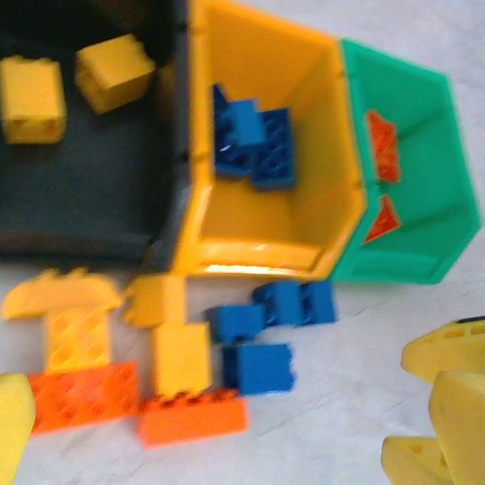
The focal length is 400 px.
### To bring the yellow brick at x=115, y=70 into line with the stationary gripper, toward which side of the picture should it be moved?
Right.

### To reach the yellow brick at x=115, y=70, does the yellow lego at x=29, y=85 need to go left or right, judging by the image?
Right.

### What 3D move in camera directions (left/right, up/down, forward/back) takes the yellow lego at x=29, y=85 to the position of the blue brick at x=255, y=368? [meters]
Right 0.138 m, down 0.177 m, forward 0.017 m.

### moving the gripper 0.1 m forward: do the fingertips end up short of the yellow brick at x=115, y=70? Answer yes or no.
Yes.

